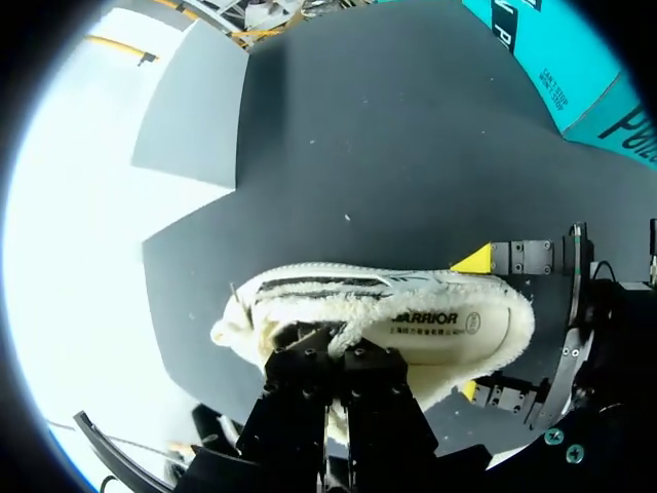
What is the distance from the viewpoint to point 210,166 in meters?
0.199

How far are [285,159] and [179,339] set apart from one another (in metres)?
0.391

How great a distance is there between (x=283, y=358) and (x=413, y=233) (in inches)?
5.52

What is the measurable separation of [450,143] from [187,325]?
0.454 metres

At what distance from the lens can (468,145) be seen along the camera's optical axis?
0.149 m

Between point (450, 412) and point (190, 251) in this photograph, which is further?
point (190, 251)

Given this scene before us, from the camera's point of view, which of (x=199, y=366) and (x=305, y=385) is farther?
(x=199, y=366)

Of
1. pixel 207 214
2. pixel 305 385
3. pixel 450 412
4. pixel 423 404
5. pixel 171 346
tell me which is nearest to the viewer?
pixel 305 385

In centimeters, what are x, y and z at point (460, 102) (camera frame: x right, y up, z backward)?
(12.2, 14.6, -14.6)

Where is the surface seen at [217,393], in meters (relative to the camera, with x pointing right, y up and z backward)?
(-0.213, -0.256, -0.290)

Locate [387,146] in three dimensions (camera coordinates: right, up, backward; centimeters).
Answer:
(4.8, 9.7, -17.8)

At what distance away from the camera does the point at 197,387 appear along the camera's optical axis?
0.318m

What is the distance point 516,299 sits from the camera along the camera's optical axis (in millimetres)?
109

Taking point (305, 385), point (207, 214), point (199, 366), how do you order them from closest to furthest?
point (305, 385) < point (207, 214) < point (199, 366)

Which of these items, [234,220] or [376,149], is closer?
[376,149]

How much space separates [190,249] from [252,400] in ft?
0.823

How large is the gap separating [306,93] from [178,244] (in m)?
0.310

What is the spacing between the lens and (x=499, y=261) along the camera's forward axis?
0.361 ft

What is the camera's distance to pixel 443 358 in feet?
0.472

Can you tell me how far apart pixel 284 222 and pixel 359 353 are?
0.544ft

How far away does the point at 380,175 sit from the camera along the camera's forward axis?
7.17 inches

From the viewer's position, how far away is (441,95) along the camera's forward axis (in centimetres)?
15.2

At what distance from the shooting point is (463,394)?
15.2 cm
